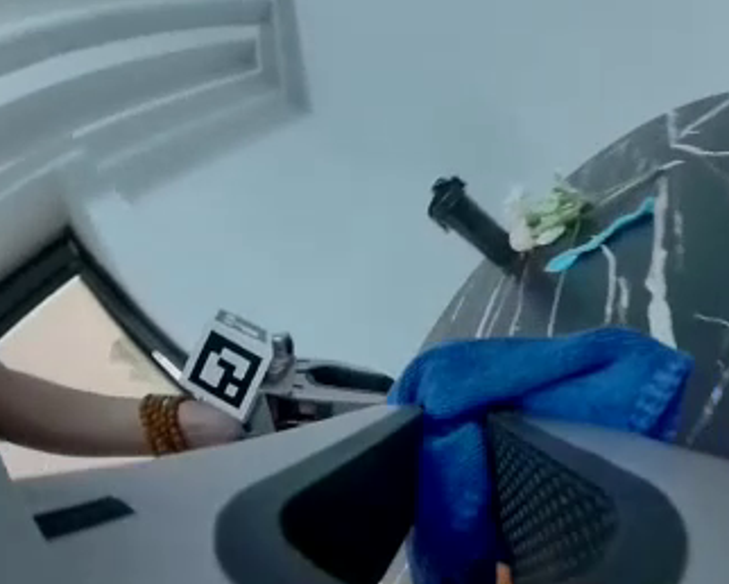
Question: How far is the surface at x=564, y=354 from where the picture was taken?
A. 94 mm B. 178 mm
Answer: A. 94 mm

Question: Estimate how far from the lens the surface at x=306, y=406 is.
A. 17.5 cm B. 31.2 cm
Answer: B. 31.2 cm

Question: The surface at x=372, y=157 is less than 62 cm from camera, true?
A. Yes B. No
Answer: B. No

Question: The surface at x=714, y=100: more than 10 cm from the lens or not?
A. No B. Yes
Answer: B. Yes

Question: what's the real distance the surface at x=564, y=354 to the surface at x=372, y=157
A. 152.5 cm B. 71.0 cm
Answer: A. 152.5 cm

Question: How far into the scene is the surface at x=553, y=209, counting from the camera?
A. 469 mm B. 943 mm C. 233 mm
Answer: A. 469 mm

